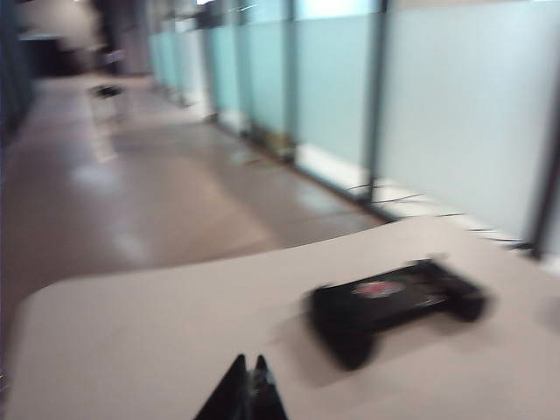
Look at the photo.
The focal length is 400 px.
Of pixel column 63, row 376 and the remote control at column 394, row 307, which is a longer way from the camera?

remote control at column 394, row 307

Of pixel column 309, row 171 and pixel column 346, row 38, which is a longer way from the camera?

pixel column 309, row 171

Of pixel column 133, row 18 and pixel column 174, row 134, which is a longer way from the camera?

pixel column 133, row 18

Of pixel column 247, row 382 and pixel column 325, row 129, which is a longer way from the camera?

pixel column 325, row 129

Distance of the remote control at column 394, row 307 relative to pixel column 63, row 376 in metres?

0.37

